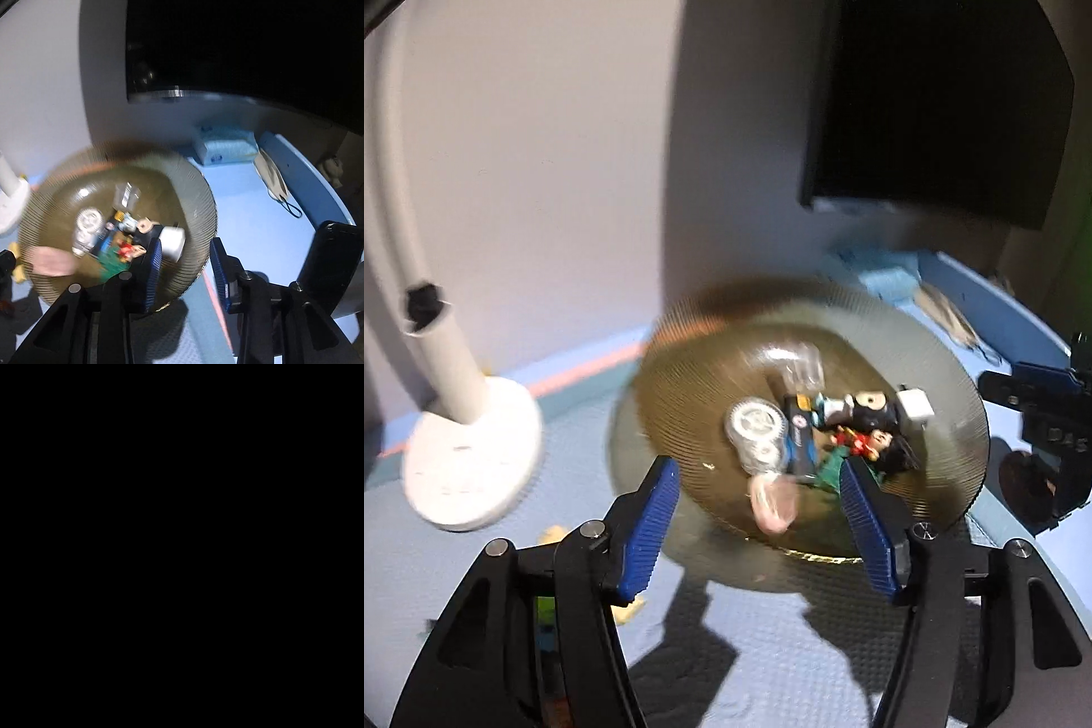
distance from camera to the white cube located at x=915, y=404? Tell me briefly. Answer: Depth: 0.251 m.
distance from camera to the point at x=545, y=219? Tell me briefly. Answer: Depth: 0.254 m.
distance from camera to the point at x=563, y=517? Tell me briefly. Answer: Depth: 0.209 m.
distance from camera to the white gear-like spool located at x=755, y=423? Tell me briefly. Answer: Depth: 0.265 m.
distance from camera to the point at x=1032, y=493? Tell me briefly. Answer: Depth: 0.220 m.
